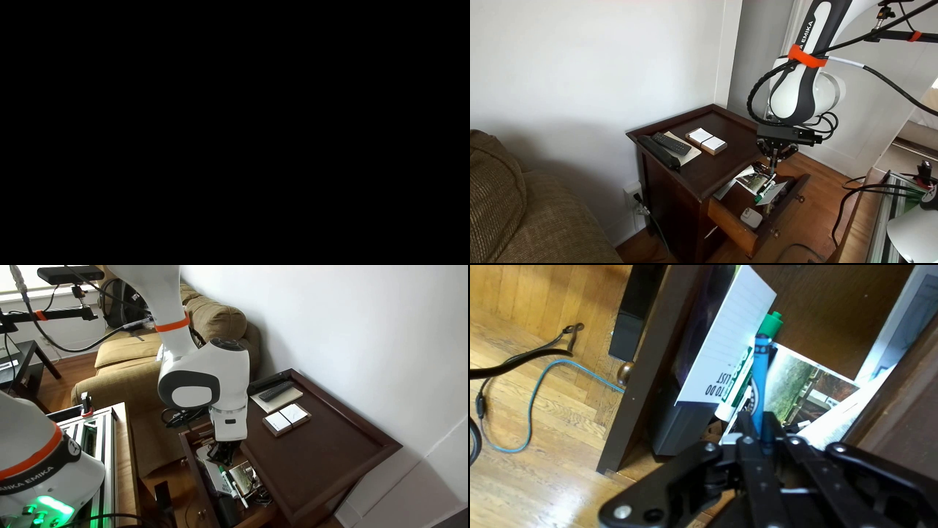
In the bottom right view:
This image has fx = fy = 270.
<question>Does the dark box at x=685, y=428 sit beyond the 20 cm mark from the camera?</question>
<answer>yes</answer>
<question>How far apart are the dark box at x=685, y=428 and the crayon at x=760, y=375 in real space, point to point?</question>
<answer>15.2 cm</answer>
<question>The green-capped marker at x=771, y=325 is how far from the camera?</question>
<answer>25.6 cm</answer>
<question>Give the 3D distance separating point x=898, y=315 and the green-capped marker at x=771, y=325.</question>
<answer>11.9 cm</answer>
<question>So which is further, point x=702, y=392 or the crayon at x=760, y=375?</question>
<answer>point x=702, y=392</answer>
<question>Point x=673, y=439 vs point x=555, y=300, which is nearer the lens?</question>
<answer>point x=673, y=439</answer>
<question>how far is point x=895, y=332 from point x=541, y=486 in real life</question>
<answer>130.2 cm</answer>
